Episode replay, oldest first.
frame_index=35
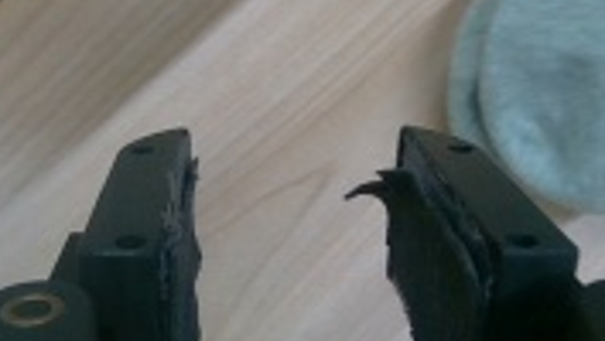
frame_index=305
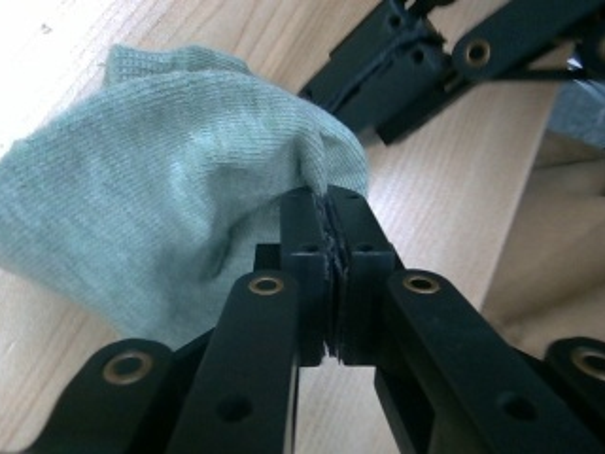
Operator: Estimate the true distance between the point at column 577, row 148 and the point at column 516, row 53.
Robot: approximately 22 cm
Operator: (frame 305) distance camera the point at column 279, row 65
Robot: approximately 13 cm
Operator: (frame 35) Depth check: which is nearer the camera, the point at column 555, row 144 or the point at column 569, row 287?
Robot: the point at column 569, row 287
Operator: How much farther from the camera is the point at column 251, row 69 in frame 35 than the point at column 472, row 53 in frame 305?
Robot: 11 cm
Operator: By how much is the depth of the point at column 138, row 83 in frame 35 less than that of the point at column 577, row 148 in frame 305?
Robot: 7 cm
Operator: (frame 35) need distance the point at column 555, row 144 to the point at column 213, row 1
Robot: approximately 9 cm
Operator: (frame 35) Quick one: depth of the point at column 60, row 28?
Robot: approximately 19 cm
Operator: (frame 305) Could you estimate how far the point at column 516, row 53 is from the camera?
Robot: approximately 8 cm
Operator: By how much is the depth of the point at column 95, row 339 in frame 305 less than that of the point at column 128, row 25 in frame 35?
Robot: 9 cm
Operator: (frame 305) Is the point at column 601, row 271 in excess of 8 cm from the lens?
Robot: yep
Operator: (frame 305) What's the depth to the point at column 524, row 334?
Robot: approximately 19 cm
